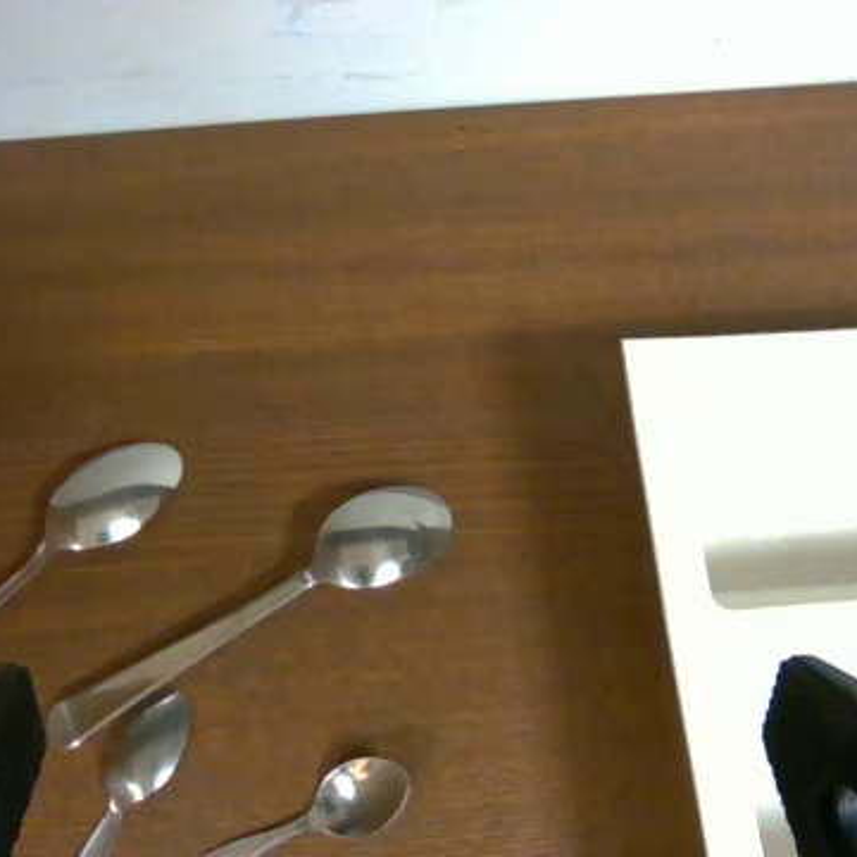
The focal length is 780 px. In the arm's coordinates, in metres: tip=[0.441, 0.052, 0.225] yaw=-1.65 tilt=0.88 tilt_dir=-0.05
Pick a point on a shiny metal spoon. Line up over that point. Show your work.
Shiny metal spoon: at (113, 491)
Going straight down, the gripper lands at: (420, 753)
Offset right in the picture: about -0.137 m
Offset up in the picture: about 0.106 m
Picture right, in the arm's axes = (cos(yaw), sin(yaw)) = (cos(-1.65), sin(-1.65)) = (-0.079, -0.997)
Picture up, in the arm's axes = (-sin(yaw), cos(yaw)) = (0.997, -0.079)
Move = offset right * picture right + offset up * picture up = -0.137 * (-0.079, -0.997) + 0.106 * (0.997, -0.079) = (0.117, 0.128) m
Target = tip + move = (0.441, 0.052) + (0.117, 0.128) = (0.558, 0.180) m
Length of the move = sqrt(0.117^2 + 0.128^2) = 0.173 m
Lined up before the move (within 0.02 m)? 0.173 >= 0.02, so no
